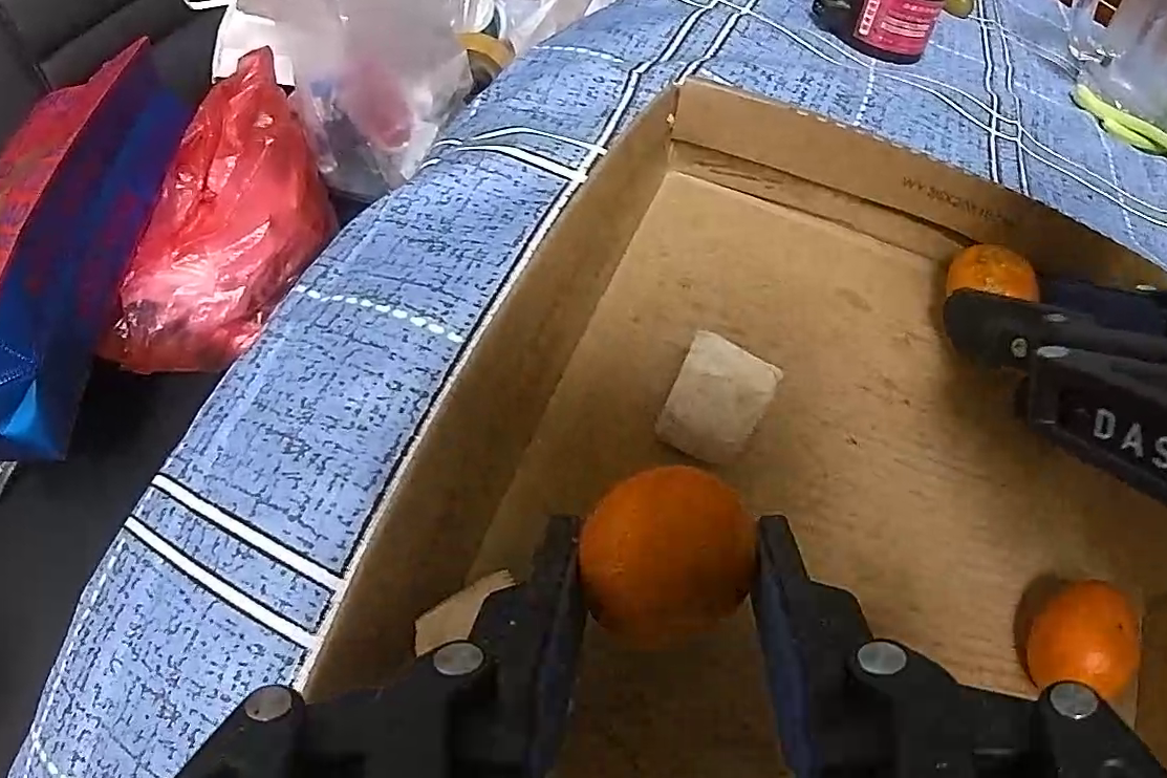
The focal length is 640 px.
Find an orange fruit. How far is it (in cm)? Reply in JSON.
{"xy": [671, 538], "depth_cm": 9.8}
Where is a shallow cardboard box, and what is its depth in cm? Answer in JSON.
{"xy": [793, 235], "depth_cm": 21.1}
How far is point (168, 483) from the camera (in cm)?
12.8
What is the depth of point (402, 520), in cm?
10.9
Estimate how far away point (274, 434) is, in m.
0.137
